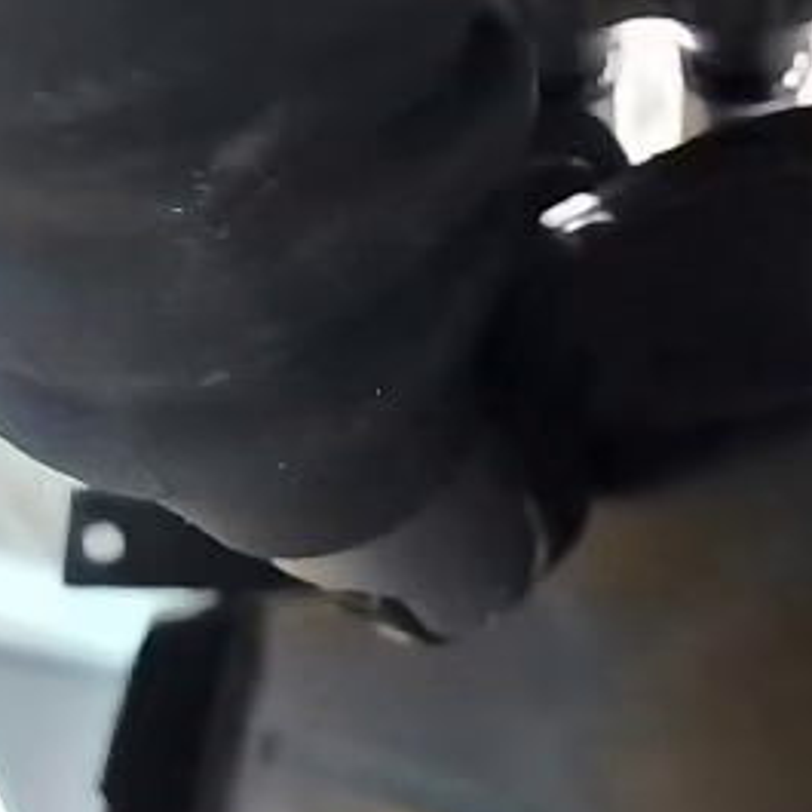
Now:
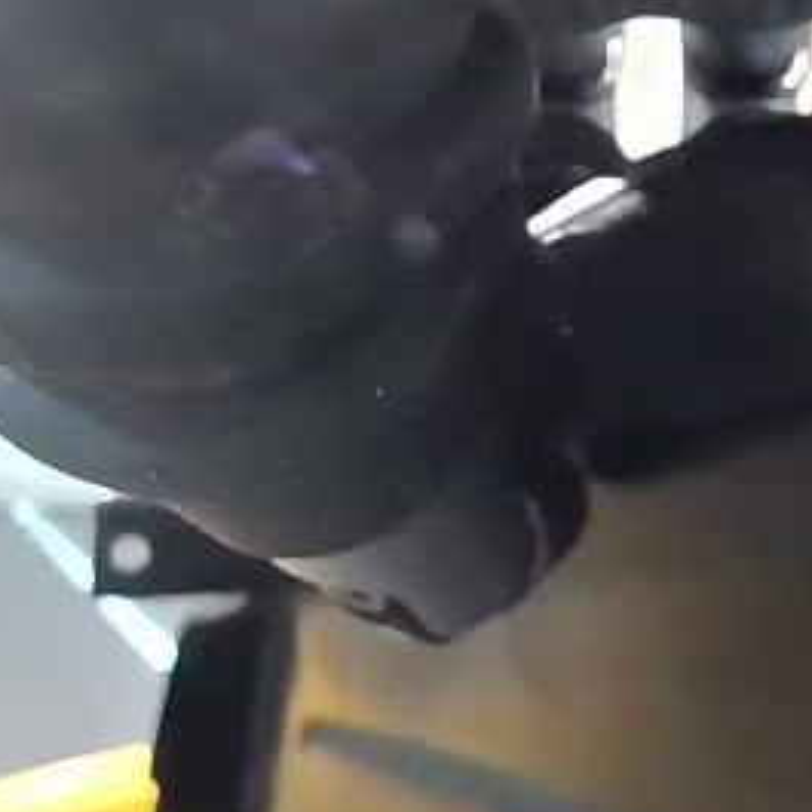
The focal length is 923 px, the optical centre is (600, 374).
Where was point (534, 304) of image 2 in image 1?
on the gripper
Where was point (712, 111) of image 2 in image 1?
on the gripper
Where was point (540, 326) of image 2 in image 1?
on the gripper
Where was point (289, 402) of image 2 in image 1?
on the gripper
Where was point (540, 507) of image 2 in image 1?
on the gripper
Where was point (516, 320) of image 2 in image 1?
on the gripper
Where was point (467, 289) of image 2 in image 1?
on the gripper
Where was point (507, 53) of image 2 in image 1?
on the gripper
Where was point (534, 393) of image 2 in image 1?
on the gripper
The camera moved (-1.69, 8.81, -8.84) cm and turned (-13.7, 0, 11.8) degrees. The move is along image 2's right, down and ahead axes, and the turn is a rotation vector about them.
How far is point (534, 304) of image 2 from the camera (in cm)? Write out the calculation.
Match in image 1: it moves with the camera, so can't triangulate
Estimated depth ≈ 8.6 cm
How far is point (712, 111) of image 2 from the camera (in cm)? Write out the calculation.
Match in image 1: it moves with the camera, so can't triangulate
Estimated depth ≈ 11.7 cm
